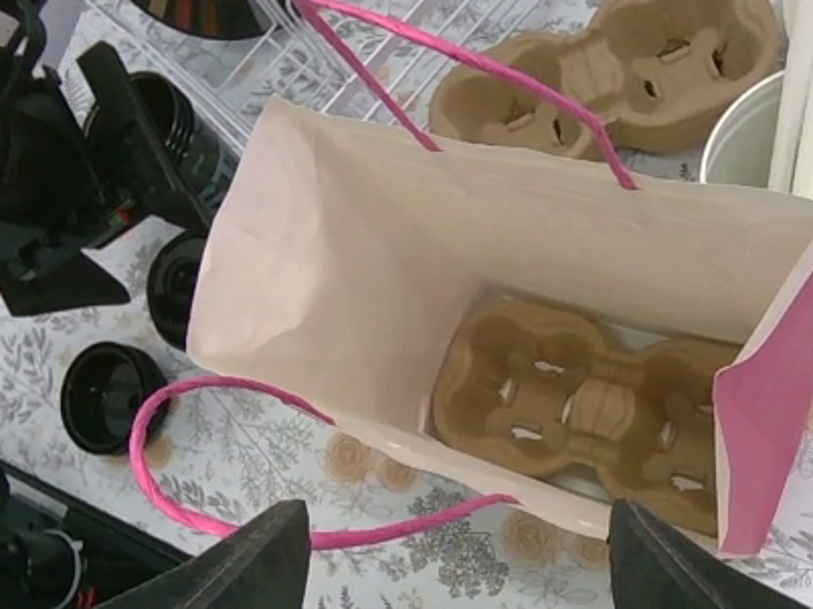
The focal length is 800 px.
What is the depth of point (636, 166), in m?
0.539
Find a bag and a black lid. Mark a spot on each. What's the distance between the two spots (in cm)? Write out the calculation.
Bag: pixel (363, 235), depth ≈ 37.4 cm
Black lid: pixel (110, 379), depth ≈ 63.7 cm
Offset across the image ≈ 24.4 cm
Depth offset = 63.7 − 37.4 = 26.3 cm
Straight-line distance = √(offset across the image² + depth offset²) = √(24.4² + 26.3²) = 35.9 cm
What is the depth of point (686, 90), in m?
0.505
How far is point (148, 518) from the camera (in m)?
0.626
